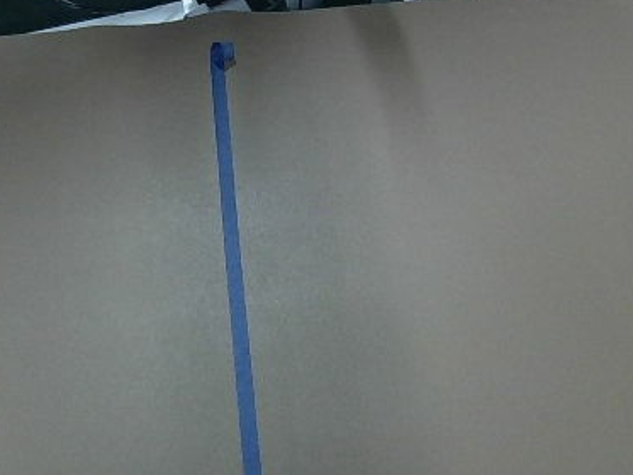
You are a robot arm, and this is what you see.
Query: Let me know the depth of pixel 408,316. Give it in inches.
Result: approximately 19.4 in
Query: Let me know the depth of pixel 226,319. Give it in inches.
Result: approximately 19.3 in
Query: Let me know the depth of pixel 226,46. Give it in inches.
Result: approximately 22.9 in
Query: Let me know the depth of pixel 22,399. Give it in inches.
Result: approximately 18.3 in
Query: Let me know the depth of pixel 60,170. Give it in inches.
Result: approximately 21.0 in
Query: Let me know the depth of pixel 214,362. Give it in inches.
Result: approximately 18.8 in
